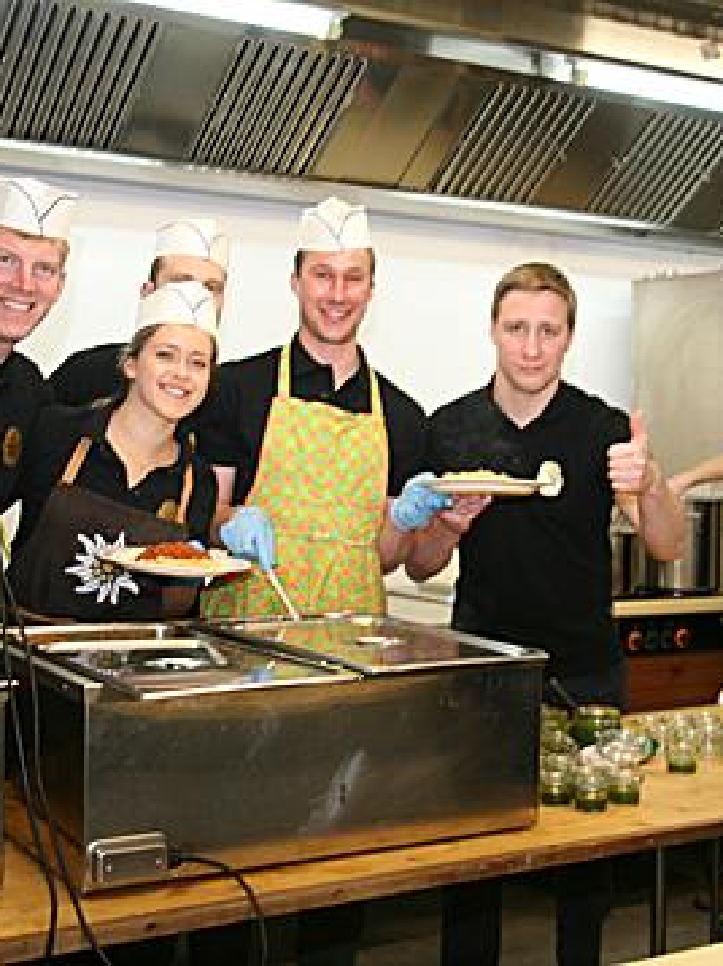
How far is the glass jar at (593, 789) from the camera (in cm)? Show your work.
Edges: (591, 767), (590, 812)
Physical span ≈ 7.2 cm
Apparent span = √((591 − 590)² + (812 − 767)²) = 45 px
Focal length ≈ 1340 px
Depth = focal length × physical span ÷ apparent span = 1340 × 7.2 ÷ 45 = 214.4 cm
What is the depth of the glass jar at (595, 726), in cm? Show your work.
Edges: (568, 725), (621, 725)
Physical span ≈ 9.9 cm
Apparent span = 621 − 568 = 53 px
Depth = focal length × physical span ÷ apparent span = 1340 × 9.9 ÷ 53 = 250.3 cm
